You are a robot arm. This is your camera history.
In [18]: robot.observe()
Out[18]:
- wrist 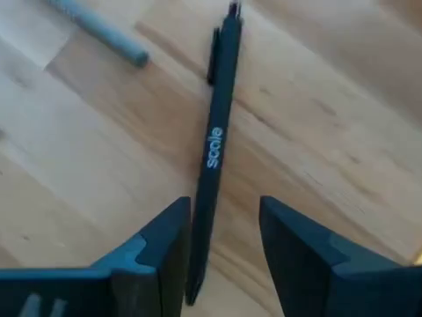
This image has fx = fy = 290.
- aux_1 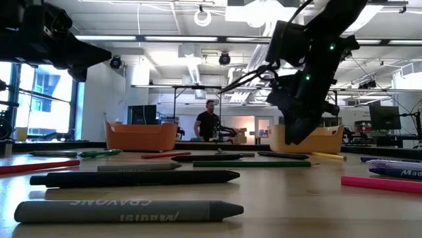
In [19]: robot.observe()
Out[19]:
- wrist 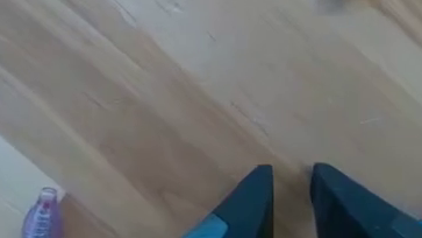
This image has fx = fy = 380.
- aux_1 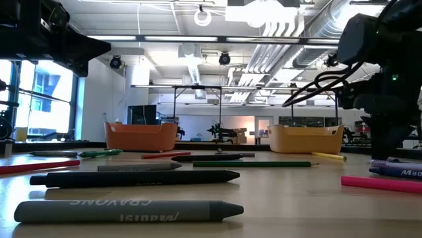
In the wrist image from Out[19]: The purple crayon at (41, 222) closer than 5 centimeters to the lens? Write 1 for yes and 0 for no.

0

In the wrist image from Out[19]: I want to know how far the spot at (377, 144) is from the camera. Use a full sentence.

The distance from the camera to the spot at (377, 144) is 9.8 centimeters.

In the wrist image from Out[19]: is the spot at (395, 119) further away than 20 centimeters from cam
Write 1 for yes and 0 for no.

0

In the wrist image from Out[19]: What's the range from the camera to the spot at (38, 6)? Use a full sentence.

The camera sees the spot at (38, 6) at a depth of 11.1 centimeters.

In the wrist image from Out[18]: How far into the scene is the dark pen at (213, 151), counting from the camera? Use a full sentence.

The dark pen at (213, 151) has a depth from the camera of 13.1 centimeters.

